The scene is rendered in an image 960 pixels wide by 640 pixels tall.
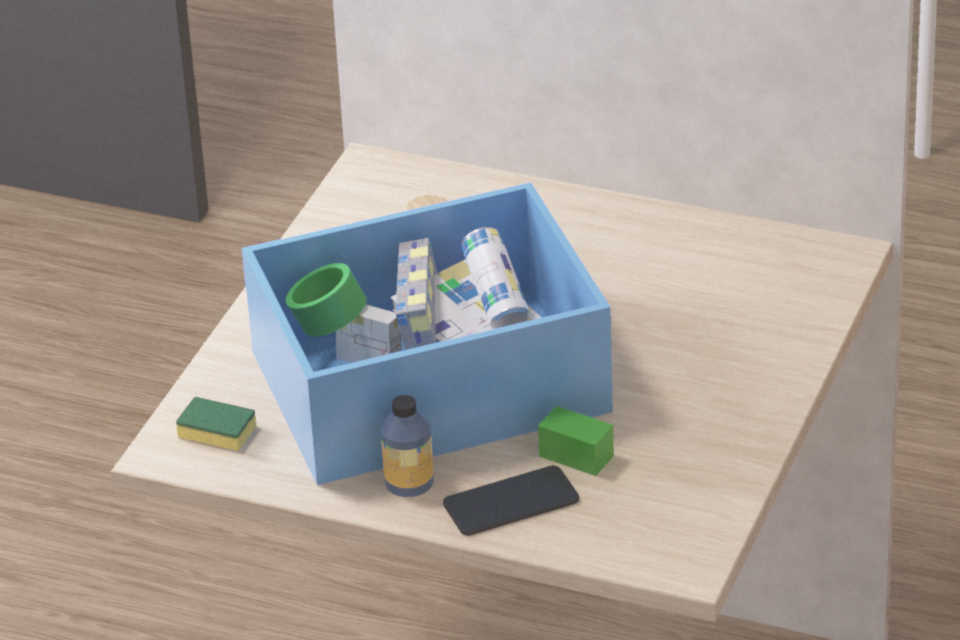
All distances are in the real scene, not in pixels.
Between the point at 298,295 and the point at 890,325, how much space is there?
0.869 meters

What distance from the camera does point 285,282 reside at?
452.4 centimetres

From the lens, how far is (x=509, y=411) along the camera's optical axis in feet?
14.406

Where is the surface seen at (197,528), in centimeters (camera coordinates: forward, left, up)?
(546.5, 44.9, -33.1)

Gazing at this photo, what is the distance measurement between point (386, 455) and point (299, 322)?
264 millimetres

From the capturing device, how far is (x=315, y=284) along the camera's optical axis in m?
4.515

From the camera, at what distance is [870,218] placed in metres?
4.715

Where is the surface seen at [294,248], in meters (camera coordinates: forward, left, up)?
(4.498, 0.242, 0.093)

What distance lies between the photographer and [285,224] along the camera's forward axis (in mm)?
6128

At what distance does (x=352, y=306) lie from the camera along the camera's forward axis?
14.616 feet

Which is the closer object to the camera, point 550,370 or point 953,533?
point 550,370

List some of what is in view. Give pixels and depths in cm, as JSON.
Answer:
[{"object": "phone", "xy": [510, 500], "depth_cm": 430.3}]

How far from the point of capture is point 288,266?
4511 millimetres

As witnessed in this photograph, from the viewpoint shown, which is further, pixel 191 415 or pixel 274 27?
pixel 274 27

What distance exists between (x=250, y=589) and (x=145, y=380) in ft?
1.896

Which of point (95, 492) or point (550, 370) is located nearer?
point (550, 370)

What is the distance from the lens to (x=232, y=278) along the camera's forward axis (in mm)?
6003

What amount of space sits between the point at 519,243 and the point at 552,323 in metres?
0.306
